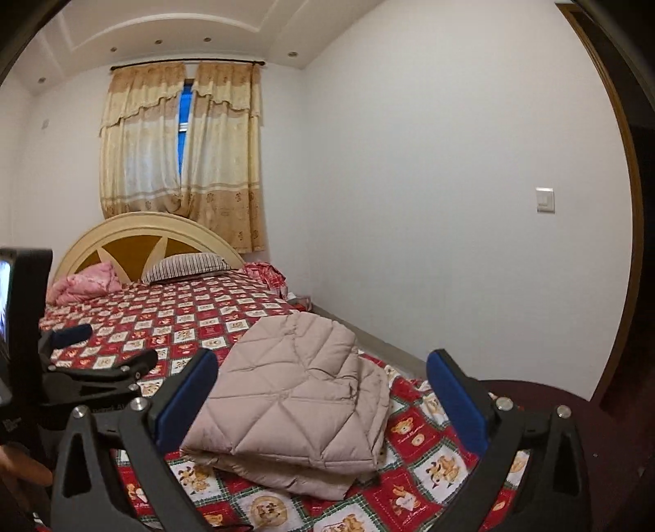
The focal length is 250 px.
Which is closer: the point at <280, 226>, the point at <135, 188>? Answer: point at <135, 188>
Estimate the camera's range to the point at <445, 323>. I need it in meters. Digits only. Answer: 1.25
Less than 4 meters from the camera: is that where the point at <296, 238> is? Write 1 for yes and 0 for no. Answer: 1
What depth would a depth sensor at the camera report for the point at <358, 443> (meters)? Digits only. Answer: 0.27
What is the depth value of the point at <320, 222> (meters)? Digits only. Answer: 2.16
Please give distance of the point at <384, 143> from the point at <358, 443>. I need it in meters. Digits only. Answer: 1.56
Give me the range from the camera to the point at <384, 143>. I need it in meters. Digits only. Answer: 1.37
